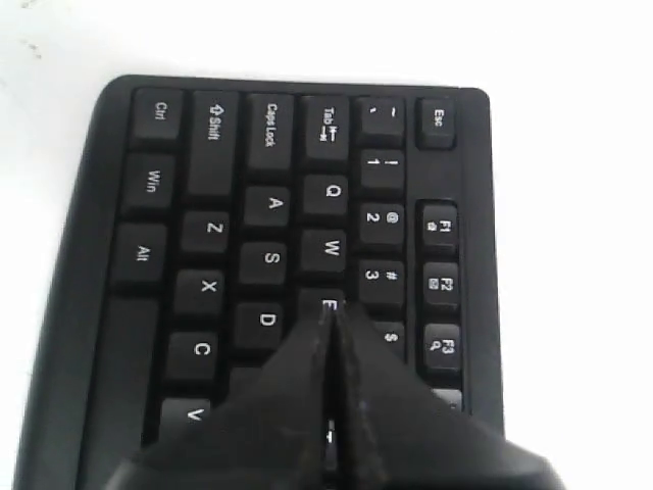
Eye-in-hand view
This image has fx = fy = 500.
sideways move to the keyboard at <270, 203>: 1.8 centimeters left
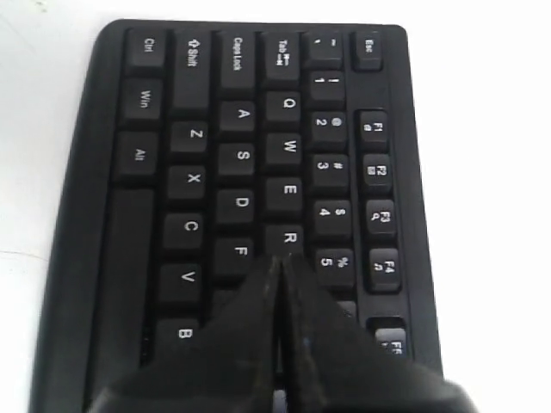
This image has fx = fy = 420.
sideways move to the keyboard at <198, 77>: 3.2 centimeters left
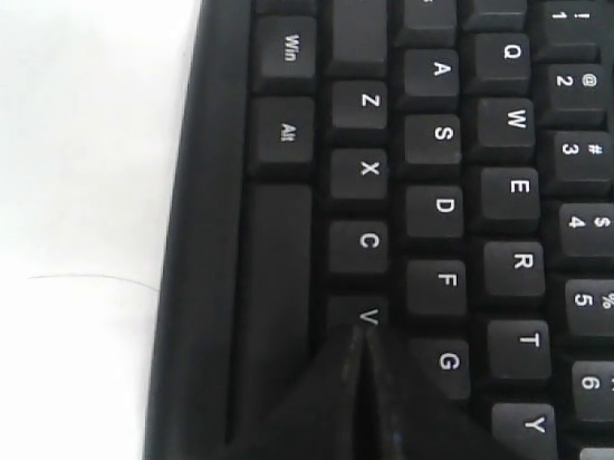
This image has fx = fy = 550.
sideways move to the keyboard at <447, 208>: 2.1 centimeters right
